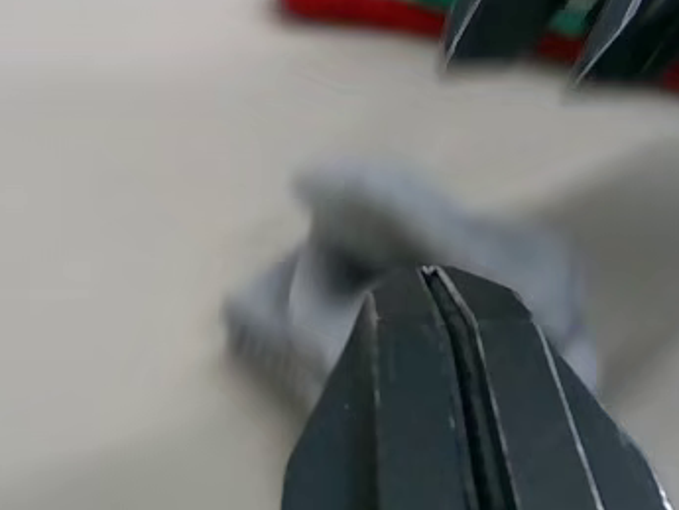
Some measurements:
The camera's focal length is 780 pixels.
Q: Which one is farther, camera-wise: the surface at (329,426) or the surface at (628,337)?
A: The farther one is the surface at (628,337).
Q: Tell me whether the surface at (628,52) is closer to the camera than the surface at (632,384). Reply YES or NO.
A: YES
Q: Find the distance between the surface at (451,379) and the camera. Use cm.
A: It's about 7.0 cm away.
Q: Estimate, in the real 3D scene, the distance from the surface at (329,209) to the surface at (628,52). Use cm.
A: Around 8.0 cm, point to point.
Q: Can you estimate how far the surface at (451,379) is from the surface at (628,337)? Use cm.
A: It comes to 17.6 cm.
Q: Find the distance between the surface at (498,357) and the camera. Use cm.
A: 7.1 cm.
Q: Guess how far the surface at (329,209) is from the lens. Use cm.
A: 19.1 cm or so.
